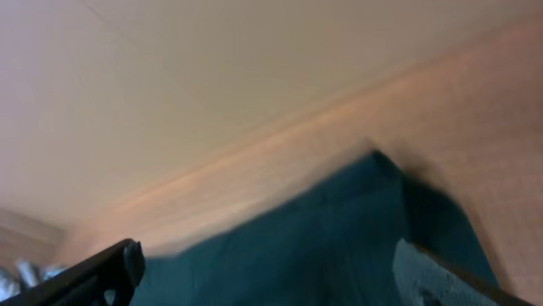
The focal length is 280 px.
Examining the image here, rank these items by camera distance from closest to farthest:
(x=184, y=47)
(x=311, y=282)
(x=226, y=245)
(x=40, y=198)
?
1. (x=311, y=282)
2. (x=184, y=47)
3. (x=226, y=245)
4. (x=40, y=198)

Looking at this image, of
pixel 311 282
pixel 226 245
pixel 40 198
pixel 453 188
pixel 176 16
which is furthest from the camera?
pixel 40 198

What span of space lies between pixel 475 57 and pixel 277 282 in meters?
0.27

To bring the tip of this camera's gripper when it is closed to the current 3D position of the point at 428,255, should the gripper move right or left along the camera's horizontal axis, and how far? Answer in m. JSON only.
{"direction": "right", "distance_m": 0.046}

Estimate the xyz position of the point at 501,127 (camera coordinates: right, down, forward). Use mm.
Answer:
(171, -18, 201)

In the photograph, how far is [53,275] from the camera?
55.6 cm

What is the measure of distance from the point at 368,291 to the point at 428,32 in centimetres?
22.8

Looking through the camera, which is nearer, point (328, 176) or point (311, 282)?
point (311, 282)

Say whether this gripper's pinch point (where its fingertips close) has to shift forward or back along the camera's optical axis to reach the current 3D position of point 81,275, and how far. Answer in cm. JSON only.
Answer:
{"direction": "back", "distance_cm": 3.0}

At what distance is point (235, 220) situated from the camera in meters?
0.34

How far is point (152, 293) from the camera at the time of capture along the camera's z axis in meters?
0.37

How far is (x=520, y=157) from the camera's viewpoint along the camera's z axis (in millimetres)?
184

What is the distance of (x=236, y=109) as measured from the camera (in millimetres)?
348

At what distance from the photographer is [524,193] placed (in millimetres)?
173

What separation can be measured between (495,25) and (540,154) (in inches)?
5.11

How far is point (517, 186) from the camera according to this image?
177 mm

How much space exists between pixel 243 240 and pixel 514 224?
234 mm

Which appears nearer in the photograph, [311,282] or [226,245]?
[311,282]

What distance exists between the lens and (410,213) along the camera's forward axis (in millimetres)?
210

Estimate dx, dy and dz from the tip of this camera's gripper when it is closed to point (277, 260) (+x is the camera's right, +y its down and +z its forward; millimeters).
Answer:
(9, 70, 171)

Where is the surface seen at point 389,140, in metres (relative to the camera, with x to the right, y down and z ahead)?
(0.112, -0.010, 0.255)

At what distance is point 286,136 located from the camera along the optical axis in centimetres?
35.7

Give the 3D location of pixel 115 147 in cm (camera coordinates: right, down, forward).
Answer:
(-24.5, -0.7, 43.8)

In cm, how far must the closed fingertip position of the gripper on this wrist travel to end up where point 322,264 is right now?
16.0

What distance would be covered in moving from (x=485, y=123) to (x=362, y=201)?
11.1 centimetres

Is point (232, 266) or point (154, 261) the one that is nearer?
point (232, 266)

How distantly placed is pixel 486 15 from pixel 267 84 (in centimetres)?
20.8
